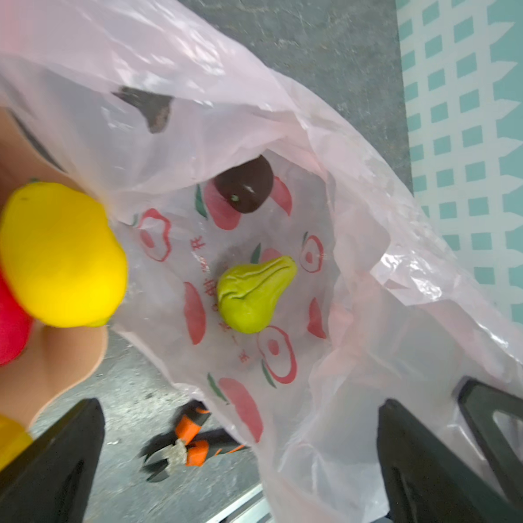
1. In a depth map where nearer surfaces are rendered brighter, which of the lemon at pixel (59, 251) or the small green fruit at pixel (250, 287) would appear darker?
the small green fruit
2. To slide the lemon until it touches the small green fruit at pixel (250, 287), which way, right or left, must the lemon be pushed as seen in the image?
right
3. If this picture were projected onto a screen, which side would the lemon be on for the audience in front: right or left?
left
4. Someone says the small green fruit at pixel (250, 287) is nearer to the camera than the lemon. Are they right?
no
